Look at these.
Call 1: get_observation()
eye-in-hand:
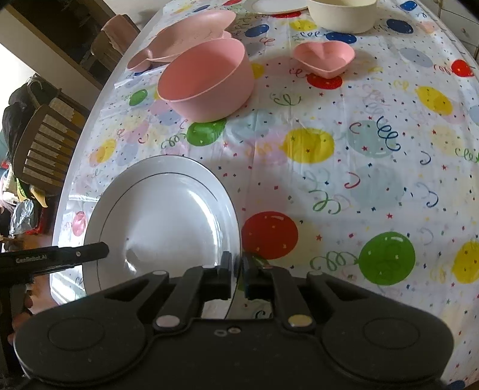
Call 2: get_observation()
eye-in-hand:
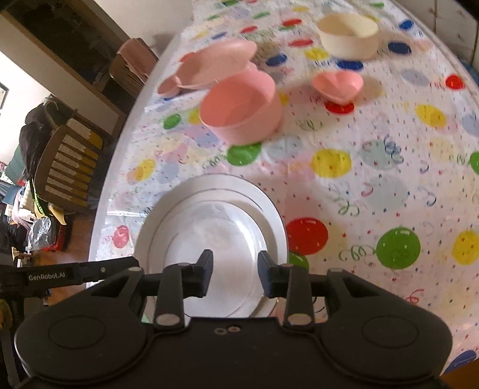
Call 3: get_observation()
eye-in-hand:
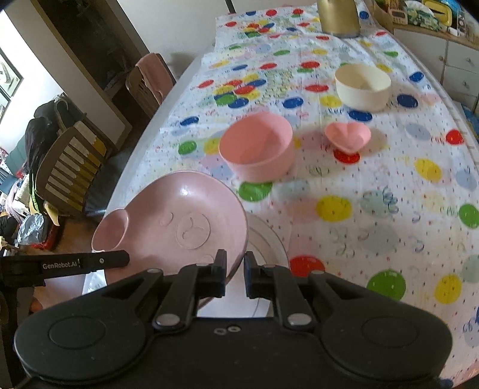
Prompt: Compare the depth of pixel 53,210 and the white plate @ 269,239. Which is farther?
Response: Looking at pixel 53,210 and the white plate @ 269,239, the one further back is pixel 53,210.

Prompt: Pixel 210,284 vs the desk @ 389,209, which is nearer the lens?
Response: Comparing pixel 210,284 and the desk @ 389,209, the smaller distance from the camera belongs to pixel 210,284.

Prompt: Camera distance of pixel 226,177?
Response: From the viewpoint of this photo, pixel 226,177 is 0.36 m away.

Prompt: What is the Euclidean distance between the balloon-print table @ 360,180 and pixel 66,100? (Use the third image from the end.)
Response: As the crow flies, the balloon-print table @ 360,180 to pixel 66,100 is 2.13 m.

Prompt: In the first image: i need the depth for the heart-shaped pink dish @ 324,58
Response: The distance from the camera to the heart-shaped pink dish @ 324,58 is 0.23 m.

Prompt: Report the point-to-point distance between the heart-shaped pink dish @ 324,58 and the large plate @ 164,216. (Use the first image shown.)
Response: The large plate @ 164,216 lies at a distance from the heart-shaped pink dish @ 324,58 of about 0.26 m.

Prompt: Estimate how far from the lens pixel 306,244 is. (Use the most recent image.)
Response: Pixel 306,244 lies at roughly 0.26 m from the camera.

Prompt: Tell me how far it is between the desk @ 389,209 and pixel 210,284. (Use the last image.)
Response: The 3D distance between the desk @ 389,209 and pixel 210,284 comes to 0.26 m.

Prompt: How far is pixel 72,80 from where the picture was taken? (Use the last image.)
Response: From the look of it, pixel 72,80 is 1.41 m from the camera.

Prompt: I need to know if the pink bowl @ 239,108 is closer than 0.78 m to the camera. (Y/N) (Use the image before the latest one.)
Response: Y

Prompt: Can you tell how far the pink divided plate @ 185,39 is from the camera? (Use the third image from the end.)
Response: The distance between the lens and the pink divided plate @ 185,39 is 0.37 m.

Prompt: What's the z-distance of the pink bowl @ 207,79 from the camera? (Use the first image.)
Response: Along the camera's viewing axis, the pink bowl @ 207,79 is 0.27 m out.

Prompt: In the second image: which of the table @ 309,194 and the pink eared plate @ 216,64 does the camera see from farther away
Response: Of the table @ 309,194 and the pink eared plate @ 216,64, the more remote from the camera is the pink eared plate.

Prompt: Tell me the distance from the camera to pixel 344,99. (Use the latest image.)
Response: The estimated depth of pixel 344,99 from the camera is 0.34 m.

